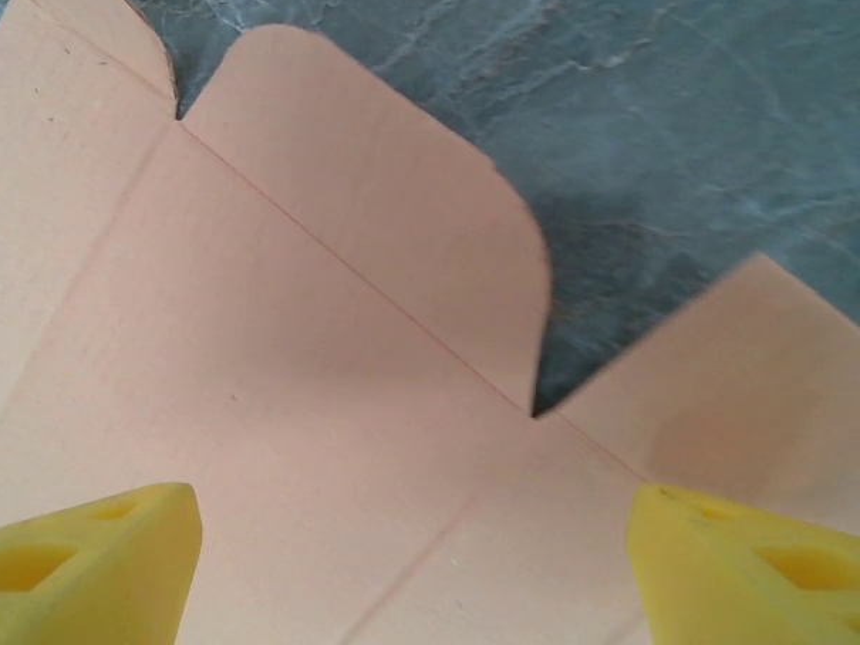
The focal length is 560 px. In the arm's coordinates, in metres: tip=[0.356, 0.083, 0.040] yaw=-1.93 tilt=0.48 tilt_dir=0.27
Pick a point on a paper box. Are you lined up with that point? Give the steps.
Paper box: pixel (306, 389)
Spot straight below the gripper: (445, 459)
Error right in the picture ≈ -0.031 m
Error up in the picture ≈ 0.013 m
Picture right, in the arm's axes = (cos(yaw), sin(yaw)) = (cos(-1.93), sin(-1.93)) = (-0.352, -0.936)
Picture up, in the arm's axes = (-sin(yaw), cos(yaw)) = (0.936, -0.352)
Move = error right × picture right + error up × picture up = -0.031 × (-0.352, -0.936) + 0.013 × (0.936, -0.352) = (0.023, 0.024) m
New position = tip + move = (0.356, 0.083) + (0.023, 0.024) = (0.379, 0.107) m
Distance to move = √(0.023² + 0.024²) = 0.033 m
Lined up (within 0.02 m)? 0.033 ≥ 0.02, so no
